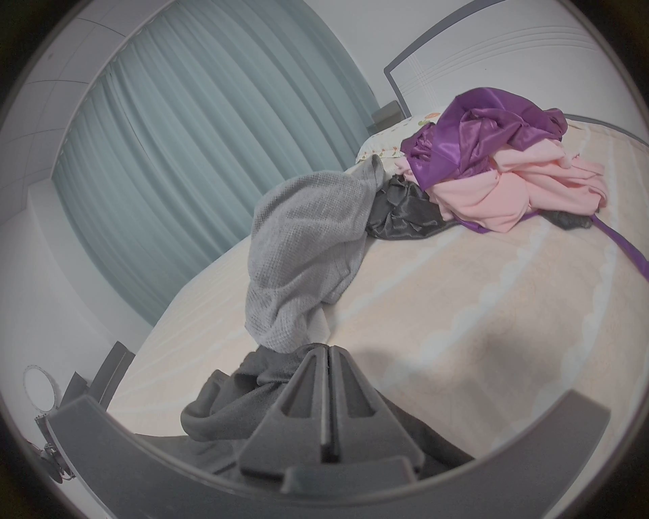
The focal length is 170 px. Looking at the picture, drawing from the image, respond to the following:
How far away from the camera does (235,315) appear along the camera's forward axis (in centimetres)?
28.4

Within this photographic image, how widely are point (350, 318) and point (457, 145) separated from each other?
8.15 inches

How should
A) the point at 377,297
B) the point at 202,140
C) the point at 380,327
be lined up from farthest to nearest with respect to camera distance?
1. the point at 202,140
2. the point at 377,297
3. the point at 380,327

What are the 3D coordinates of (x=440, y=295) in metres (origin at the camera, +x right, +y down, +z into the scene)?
(0.094, 0.029, 0.125)

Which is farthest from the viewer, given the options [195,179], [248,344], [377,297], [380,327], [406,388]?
[195,179]

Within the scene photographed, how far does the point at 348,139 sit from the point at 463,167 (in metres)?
1.326

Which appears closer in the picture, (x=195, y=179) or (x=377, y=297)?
(x=377, y=297)

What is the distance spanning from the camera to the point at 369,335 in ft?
0.442

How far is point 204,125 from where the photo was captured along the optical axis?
906mm

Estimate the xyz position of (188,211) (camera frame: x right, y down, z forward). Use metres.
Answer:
(-1.089, -0.389, 1.160)

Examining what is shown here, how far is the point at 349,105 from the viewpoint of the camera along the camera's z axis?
104.7 centimetres

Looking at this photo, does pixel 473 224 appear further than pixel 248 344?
No

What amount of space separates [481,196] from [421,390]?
17.8cm

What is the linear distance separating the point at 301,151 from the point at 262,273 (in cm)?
126.7

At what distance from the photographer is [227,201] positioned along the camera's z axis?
3.911 ft

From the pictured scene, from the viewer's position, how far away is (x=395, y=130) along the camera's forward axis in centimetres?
54.3

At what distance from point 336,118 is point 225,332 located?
1452mm

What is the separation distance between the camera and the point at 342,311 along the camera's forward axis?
0.173m

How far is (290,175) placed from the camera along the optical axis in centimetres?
119.7

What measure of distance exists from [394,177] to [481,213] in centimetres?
13.5

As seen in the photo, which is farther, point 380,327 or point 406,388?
point 380,327

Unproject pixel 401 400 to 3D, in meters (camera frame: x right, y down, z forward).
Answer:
(0.047, 0.086, 0.084)

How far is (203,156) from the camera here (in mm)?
1010
